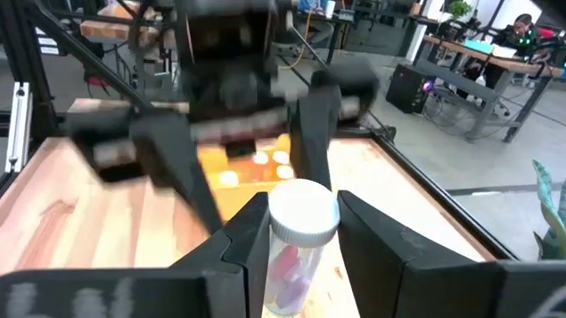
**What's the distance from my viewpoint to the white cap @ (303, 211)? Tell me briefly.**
Close to 9.7 cm.

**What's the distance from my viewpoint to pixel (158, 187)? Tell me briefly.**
Close to 17.2 cm.

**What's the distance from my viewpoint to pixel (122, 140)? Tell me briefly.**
Close to 15.7 cm.

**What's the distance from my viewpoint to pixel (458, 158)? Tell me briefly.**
Close to 265.5 cm.

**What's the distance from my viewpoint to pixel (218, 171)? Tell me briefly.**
Close to 50.6 cm.

